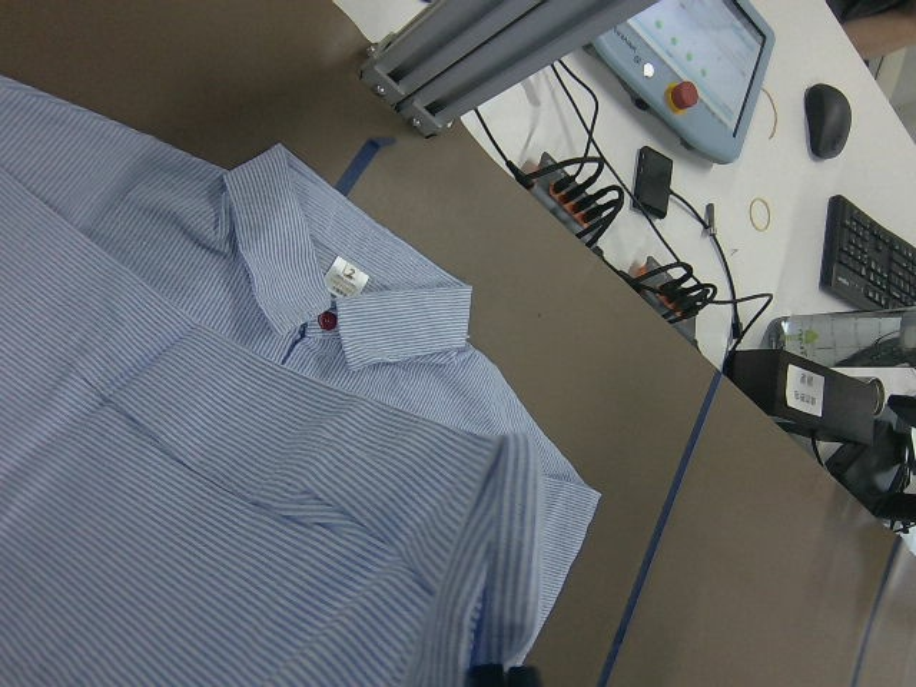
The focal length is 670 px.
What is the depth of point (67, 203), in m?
0.36
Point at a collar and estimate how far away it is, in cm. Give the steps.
Position in the image: (294, 222)
Edge pixels: (229, 202), (430, 352)
Apparent size = sqrt((430 - 229)^2 + (352 - 202)^2) = 251 px
Real size ≈ 16.1 cm
Distance from the camera = focal length * real size / apparent size = 670 * 16.1 / 251 = 43.0 cm
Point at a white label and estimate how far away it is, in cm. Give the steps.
Position in the image: (803, 385)
Edge pixels: (803, 412), (805, 372)
Apparent size = sqrt((805 - 803)^2 + (412 - 372)^2) = 40 px
Real size ≈ 4.9 cm
Distance from the camera = focal length * real size / apparent size = 670 * 4.9 / 40 = 82.1 cm
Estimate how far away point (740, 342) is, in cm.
85.0
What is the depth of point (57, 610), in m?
0.33
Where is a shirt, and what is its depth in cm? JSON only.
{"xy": [239, 244], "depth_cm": 39.6}
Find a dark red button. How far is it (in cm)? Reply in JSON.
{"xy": [325, 321], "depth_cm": 43.2}
